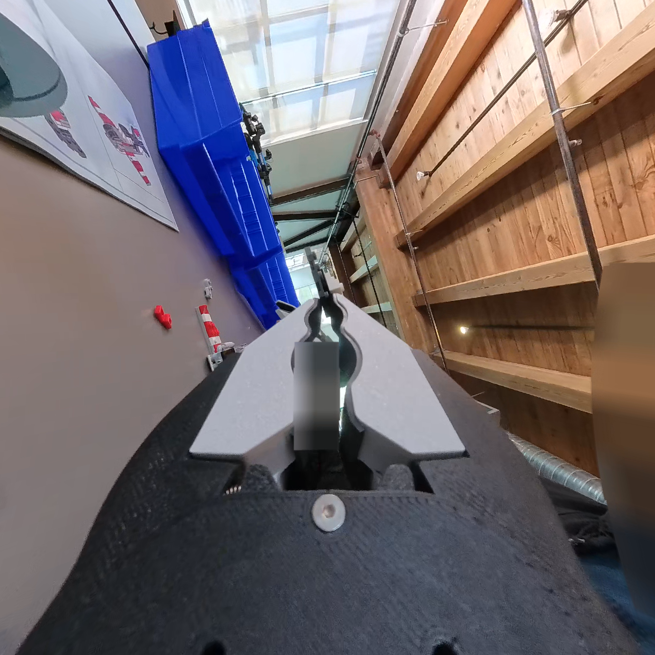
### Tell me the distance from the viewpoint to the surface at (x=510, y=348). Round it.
3.6m

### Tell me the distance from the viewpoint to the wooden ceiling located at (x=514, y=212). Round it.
3.0m

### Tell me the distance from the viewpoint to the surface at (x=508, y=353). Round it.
3.7m

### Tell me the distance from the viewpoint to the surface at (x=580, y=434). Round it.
3.0m

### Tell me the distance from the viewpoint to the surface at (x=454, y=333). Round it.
4.8m

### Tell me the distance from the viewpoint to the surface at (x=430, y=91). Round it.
3.2m

